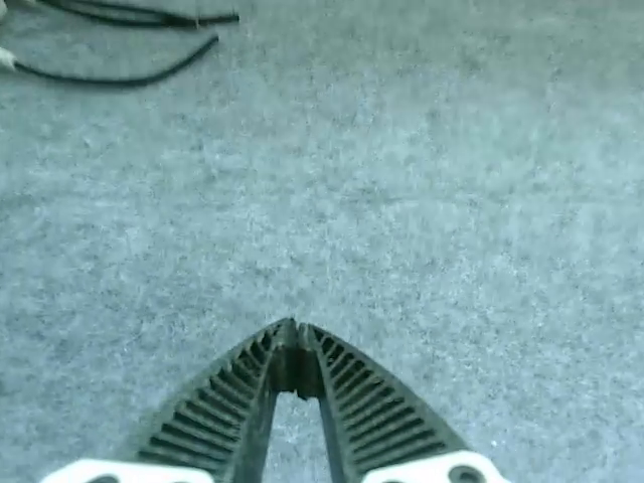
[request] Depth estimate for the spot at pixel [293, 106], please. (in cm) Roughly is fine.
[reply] Maybe 26 cm.
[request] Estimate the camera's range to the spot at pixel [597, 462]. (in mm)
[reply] It's 192 mm away.
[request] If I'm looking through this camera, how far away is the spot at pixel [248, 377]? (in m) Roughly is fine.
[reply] Approximately 0.10 m.
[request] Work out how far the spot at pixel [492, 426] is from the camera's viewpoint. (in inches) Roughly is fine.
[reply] I'd say 8 in.
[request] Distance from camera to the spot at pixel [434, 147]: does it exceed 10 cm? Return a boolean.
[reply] True
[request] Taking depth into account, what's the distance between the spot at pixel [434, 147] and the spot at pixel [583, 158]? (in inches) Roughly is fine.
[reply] 4 in
